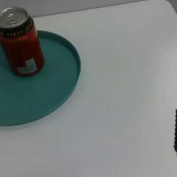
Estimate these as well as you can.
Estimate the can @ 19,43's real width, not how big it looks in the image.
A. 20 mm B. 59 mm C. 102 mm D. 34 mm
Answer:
B
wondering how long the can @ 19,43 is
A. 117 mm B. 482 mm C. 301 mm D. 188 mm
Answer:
A
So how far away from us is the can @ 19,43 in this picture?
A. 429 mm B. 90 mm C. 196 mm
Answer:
A
